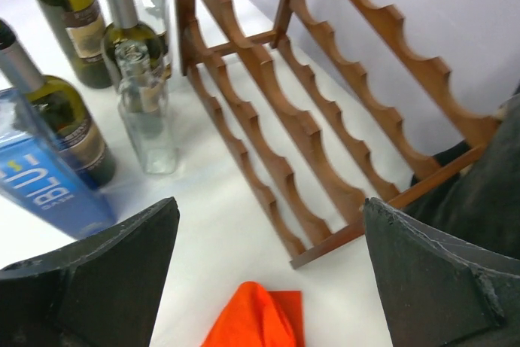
1. Operator question: is the orange cloth @ (260, 320) on the right of the gripper? Return a boolean.
False
2. The blue bottle @ (7, 156): left or right of the hand? Tell me briefly.
Hmm, left.
3. Estimate how much forward motion is left before the fingertips draw even with the orange cloth @ (260, 320). Answer in centimetres. Round it. Tell me briefly.
3 centimeters more.
4. what is distance of the blue bottle @ (7, 156) to the camera
Answer in centimetres. Round it. Tell me briefly.
Close to 26 centimeters.
